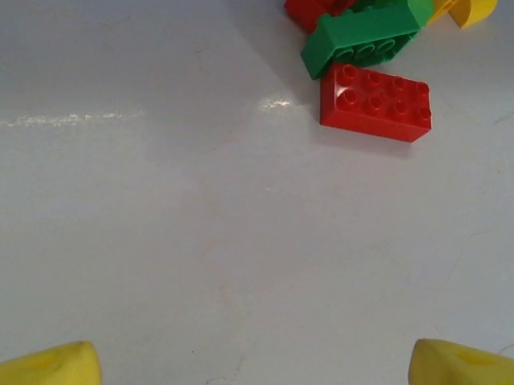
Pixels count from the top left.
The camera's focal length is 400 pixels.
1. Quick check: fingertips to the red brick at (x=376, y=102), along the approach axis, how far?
16cm
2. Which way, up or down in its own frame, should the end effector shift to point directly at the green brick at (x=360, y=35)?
up
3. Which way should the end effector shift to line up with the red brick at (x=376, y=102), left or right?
right
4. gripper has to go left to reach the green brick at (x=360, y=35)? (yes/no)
no
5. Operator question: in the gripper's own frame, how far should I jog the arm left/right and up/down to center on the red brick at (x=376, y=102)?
7cm to the right, 3cm up
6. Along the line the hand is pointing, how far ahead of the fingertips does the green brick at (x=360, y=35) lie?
18cm
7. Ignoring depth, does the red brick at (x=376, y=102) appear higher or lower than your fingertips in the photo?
higher
